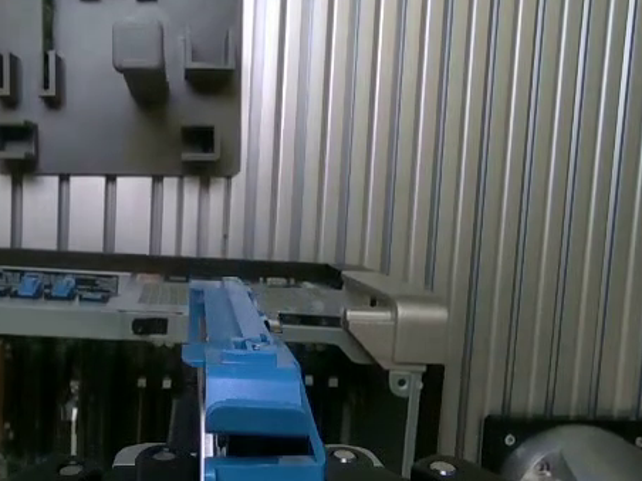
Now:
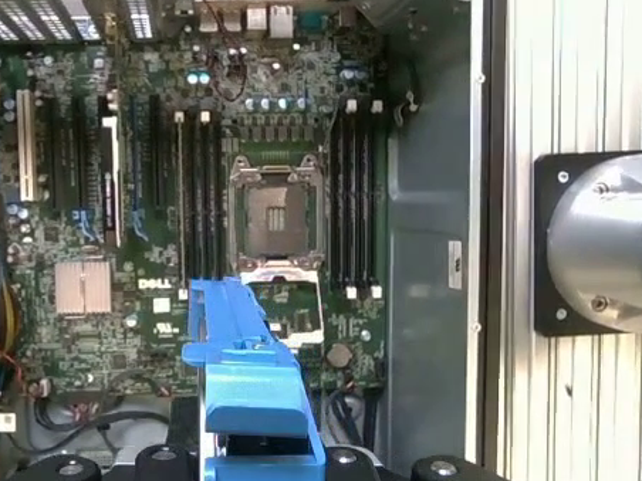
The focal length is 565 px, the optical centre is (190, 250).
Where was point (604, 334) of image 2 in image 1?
out of view
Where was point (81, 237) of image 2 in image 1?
hidden
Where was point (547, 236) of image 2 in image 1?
out of view
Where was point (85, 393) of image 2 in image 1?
out of view
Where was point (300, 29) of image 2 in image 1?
hidden
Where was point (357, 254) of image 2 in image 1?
out of view
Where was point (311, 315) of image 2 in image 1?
out of view
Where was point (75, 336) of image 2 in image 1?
out of view
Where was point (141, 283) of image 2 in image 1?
out of view
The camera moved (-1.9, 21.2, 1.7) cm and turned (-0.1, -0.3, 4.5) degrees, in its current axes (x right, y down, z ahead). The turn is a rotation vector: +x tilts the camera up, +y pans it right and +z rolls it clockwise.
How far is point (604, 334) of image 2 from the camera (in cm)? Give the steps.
Same point in image 1: out of view, so can't triangulate
Depth by eye ≈ 50.1 cm
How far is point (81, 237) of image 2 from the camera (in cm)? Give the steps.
Same point in image 1: hidden, so can't triangulate
Depth by eye ≈ 46.1 cm
